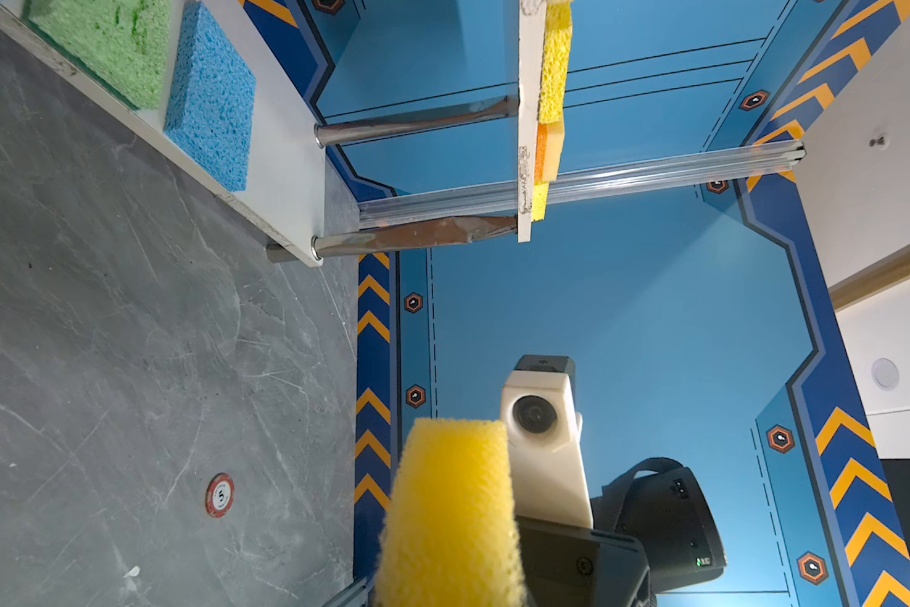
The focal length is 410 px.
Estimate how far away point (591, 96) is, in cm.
72.6
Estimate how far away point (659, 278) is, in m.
0.854
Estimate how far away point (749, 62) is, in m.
0.672
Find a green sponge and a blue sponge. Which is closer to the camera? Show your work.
Green sponge: pixel (101, 9), depth ≈ 25.1 cm
Blue sponge: pixel (212, 94), depth ≈ 34.9 cm
Comparison: 25.1 < 34.9
Answer: green sponge
